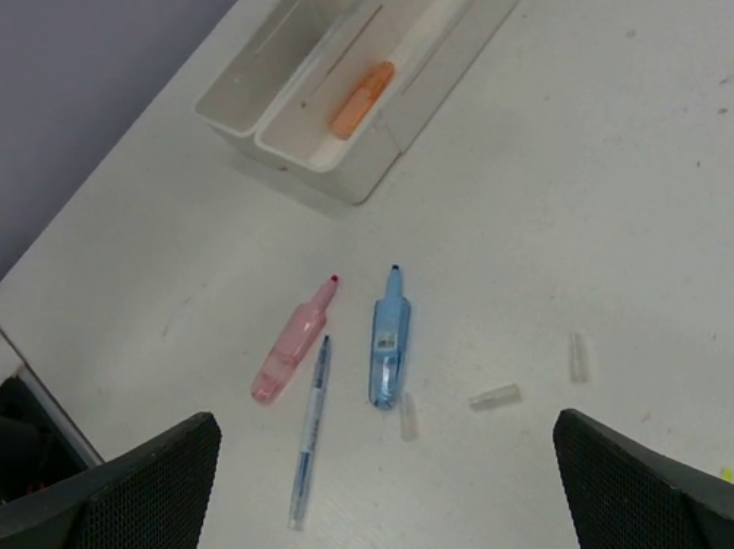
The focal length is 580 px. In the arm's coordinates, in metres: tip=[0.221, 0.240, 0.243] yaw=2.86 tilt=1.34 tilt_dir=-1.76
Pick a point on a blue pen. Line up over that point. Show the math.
Blue pen: at (319, 378)
Going straight down, the gripper lands at: (534, 526)
Error right in the picture ≈ -0.147 m
Error up in the picture ≈ 0.114 m
Picture right, in the arm's axes = (cos(yaw), sin(yaw)) = (cos(2.86), sin(2.86)) = (-0.961, 0.278)
Picture up, in the arm's axes = (-sin(yaw), cos(yaw)) = (-0.278, -0.961)
Move = error right × picture right + error up × picture up = -0.147 × (-0.961, 0.278) + 0.114 × (-0.278, -0.961) = (0.110, -0.150) m
Target = tip + move = (0.221, 0.240) + (0.110, -0.150) = (0.331, 0.090) m
Distance to move = √(0.110² + (-0.150)²) = 0.186 m
Lined up to begin with (within 0.02 m)? 0.186 ≥ 0.02, so no
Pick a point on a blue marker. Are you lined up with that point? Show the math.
Blue marker: at (391, 311)
Going straight down, the gripper lands at: (534, 526)
Error right in the picture ≈ -0.085 m
Error up in the picture ≈ 0.154 m
Picture right, in the arm's axes = (cos(yaw), sin(yaw)) = (cos(2.86), sin(2.86)) = (-0.961, 0.278)
Picture up, in the arm's axes = (-sin(yaw), cos(yaw)) = (-0.278, -0.961)
Move = error right × picture right + error up × picture up = -0.085 × (-0.961, 0.278) + 0.154 × (-0.278, -0.961) = (0.039, -0.172) m
Target = tip + move = (0.221, 0.240) + (0.039, -0.172) = (0.260, 0.068) m
Distance to move = √(0.039² + (-0.172)²) = 0.176 m
Lined up (within 0.02 m)? 0.176 ≥ 0.02, so no
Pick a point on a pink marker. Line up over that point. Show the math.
Pink marker: at (307, 320)
Going straight down, the gripper lands at: (534, 526)
Error right in the picture ≈ -0.155 m
Error up in the picture ≈ 0.160 m
Picture right, in the arm's axes = (cos(yaw), sin(yaw)) = (cos(2.86), sin(2.86)) = (-0.961, 0.278)
Picture up, in the arm's axes = (-sin(yaw), cos(yaw)) = (-0.278, -0.961)
Move = error right × picture right + error up × picture up = -0.155 × (-0.961, 0.278) + 0.160 × (-0.278, -0.961) = (0.104, -0.197) m
Target = tip + move = (0.221, 0.240) + (0.104, -0.197) = (0.325, 0.043) m
Distance to move = √(0.104² + (-0.197)²) = 0.223 m
Lined up to begin with (within 0.02 m)? 0.223 ≥ 0.02, so no
